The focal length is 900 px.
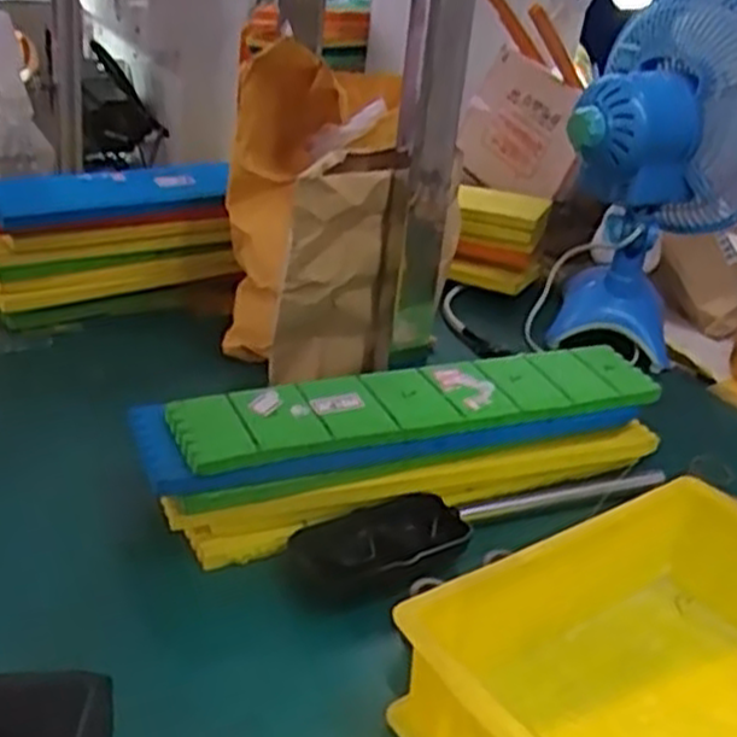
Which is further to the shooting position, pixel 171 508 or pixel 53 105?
pixel 53 105

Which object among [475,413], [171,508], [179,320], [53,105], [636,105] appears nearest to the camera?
[171,508]

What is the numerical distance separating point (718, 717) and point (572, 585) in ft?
0.318

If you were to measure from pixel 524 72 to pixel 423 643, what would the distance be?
2.502 ft

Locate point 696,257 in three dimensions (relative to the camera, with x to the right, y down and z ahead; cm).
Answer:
(33.9, -11.5, 92.2)

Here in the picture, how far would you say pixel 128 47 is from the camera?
3.361ft

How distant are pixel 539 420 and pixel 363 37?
94.3cm

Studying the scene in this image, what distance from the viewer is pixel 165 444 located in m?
0.533

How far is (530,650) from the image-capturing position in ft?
1.619

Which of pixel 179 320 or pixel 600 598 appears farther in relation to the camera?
pixel 179 320

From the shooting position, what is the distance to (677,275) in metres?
0.929

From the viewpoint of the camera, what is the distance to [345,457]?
1.795 ft

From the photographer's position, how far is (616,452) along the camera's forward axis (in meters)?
0.654

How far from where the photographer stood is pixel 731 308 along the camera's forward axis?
0.920 m

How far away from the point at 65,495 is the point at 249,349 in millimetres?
213

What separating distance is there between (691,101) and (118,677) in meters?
0.617

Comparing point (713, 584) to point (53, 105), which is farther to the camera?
point (53, 105)

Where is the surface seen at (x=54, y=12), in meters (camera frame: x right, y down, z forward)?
(-0.368, -0.417, 1.056)

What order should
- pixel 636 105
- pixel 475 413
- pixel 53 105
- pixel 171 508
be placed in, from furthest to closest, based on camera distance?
pixel 53 105, pixel 636 105, pixel 475 413, pixel 171 508

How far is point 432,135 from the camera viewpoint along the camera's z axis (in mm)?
583

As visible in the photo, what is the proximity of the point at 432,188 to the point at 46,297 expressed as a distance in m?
0.342

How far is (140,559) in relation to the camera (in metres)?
0.529

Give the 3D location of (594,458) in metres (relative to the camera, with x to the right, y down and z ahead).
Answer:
(0.163, 0.065, 0.647)
